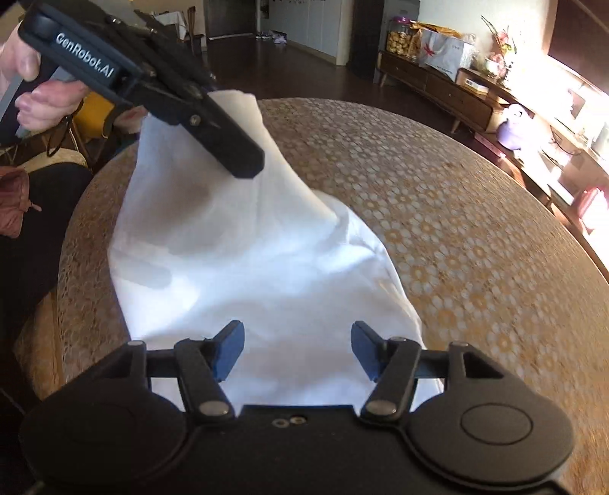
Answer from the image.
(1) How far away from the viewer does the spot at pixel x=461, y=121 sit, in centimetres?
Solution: ~141 centimetres
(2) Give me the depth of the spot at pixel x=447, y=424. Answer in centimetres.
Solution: ~5 centimetres
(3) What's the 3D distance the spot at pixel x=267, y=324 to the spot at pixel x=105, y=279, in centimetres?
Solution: ~18 centimetres
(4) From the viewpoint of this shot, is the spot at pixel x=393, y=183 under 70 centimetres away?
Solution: yes
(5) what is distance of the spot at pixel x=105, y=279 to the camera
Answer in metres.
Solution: ~0.23 metres
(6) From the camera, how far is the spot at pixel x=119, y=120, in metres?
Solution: ~1.22 metres
